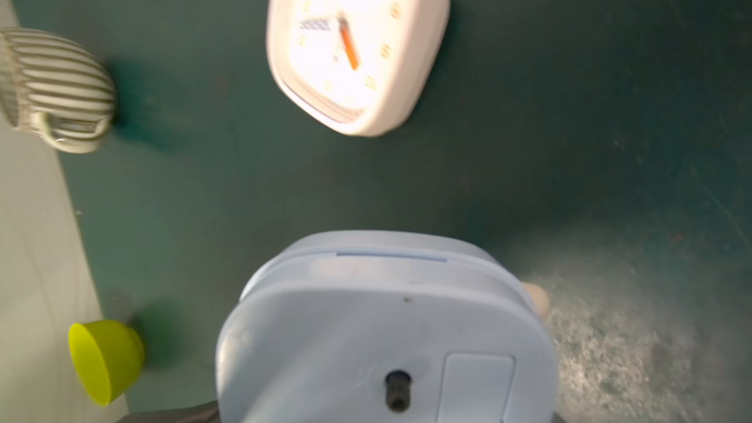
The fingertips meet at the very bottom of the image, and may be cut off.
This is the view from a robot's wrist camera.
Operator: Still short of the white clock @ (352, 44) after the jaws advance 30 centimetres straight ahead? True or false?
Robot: false
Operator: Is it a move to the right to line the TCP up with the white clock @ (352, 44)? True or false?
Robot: false
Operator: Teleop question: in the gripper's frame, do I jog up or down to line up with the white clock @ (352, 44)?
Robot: up
